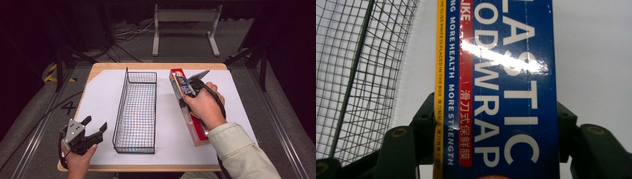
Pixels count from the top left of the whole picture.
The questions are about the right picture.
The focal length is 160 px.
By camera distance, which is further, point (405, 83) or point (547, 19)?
point (405, 83)

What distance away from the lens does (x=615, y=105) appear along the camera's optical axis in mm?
188

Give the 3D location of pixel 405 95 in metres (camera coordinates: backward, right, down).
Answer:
(-0.225, -0.095, 0.008)

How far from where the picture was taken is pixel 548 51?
74 millimetres

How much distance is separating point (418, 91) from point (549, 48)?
187mm

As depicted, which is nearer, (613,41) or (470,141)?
(470,141)

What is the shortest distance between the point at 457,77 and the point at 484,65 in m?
0.013

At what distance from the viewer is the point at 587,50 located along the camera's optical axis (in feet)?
0.644

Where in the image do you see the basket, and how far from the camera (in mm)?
(356, 67), 145 mm

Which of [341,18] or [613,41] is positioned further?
[341,18]

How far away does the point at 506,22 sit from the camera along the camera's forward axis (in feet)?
0.247

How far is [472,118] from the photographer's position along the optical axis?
0.072 metres

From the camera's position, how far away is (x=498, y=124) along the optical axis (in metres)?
0.071

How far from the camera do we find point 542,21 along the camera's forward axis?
0.247 ft

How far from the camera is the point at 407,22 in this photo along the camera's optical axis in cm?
23.1

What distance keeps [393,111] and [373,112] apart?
29 millimetres

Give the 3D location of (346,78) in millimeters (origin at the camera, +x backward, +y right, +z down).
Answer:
(-237, -188, -17)

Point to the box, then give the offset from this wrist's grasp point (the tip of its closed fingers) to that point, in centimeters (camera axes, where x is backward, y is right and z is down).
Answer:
(502, 83), offset (3.9, 0.4, -0.9)
